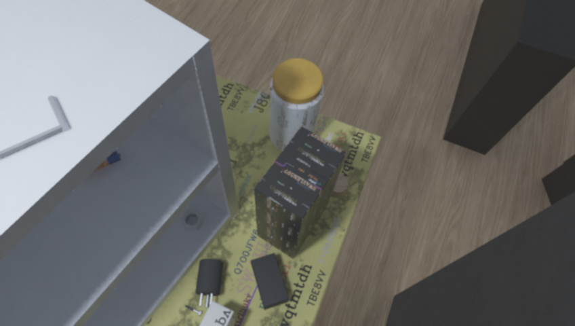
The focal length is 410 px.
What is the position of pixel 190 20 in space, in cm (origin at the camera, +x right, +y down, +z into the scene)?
(-47.1, -69.5, 201.8)

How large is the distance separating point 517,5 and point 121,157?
146.8 centimetres

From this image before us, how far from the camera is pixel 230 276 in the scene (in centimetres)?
56.1

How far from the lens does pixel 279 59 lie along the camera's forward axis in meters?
1.934

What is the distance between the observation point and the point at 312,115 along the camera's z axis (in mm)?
562

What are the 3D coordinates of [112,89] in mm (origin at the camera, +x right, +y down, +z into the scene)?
(-114, -47, 270)

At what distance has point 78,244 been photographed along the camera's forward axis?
1.276ft

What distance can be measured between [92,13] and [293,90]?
0.879 feet

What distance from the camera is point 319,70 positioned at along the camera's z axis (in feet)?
1.762

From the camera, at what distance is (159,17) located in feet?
0.979

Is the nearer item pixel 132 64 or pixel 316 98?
pixel 132 64

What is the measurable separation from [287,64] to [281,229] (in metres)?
0.213

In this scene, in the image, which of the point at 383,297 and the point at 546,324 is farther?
the point at 383,297

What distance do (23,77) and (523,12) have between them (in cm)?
144.9

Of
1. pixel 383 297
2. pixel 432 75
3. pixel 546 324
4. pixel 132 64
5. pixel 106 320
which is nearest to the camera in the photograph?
pixel 132 64

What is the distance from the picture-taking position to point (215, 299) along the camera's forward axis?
0.546 m

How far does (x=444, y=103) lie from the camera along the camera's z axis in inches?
73.39

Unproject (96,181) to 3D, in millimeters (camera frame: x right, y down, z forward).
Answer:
(-192, 19, 418)

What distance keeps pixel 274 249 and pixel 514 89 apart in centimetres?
119.2

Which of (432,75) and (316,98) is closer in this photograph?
(316,98)

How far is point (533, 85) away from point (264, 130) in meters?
1.107

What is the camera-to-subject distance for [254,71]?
6.221ft

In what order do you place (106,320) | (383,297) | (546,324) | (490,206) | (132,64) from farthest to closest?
(490,206)
(383,297)
(546,324)
(106,320)
(132,64)
